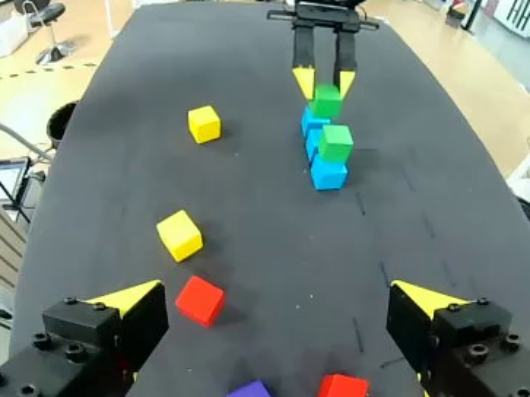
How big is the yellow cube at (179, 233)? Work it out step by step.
Actual span ≈ 3.8 cm
Endpoints: (169, 216), (191, 253)
Span in the image = √((191 - 169)² + (253 - 216)²) = 43 px
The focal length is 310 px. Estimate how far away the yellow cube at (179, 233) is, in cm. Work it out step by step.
Depth = focal length × actual span / span in the image = 310 × 3.8 / 43 = 27.4 cm
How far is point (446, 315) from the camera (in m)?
0.069
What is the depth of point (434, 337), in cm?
6.9
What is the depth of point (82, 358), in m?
0.053
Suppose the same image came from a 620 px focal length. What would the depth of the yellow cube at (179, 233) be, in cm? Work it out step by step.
Depth = focal length × actual span / span in the image = 620 × 3.8 / 43 = 54.8 cm
